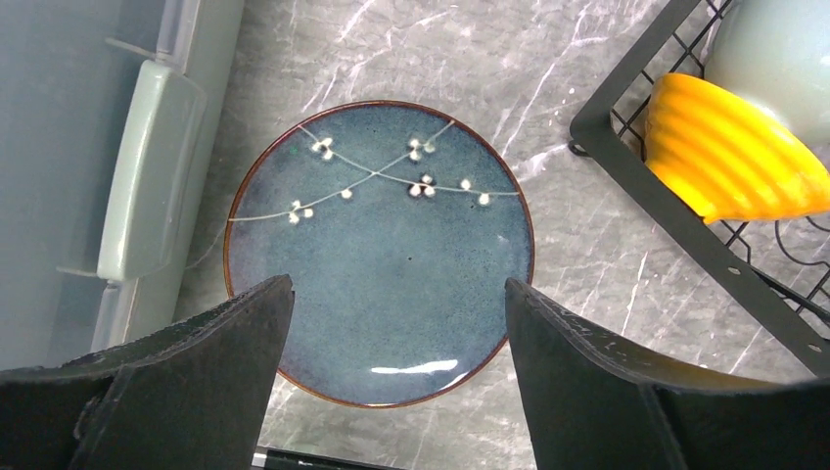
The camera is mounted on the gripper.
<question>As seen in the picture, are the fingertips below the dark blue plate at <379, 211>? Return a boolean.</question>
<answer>true</answer>
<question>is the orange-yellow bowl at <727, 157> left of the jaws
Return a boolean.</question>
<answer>false</answer>
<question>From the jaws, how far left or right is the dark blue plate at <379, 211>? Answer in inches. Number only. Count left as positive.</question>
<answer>0.8</answer>
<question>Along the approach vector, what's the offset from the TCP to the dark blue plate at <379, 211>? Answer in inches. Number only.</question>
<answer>5.0</answer>
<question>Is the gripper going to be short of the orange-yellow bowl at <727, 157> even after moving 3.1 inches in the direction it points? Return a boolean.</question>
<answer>true</answer>
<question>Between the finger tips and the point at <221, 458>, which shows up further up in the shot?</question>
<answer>the finger tips</answer>
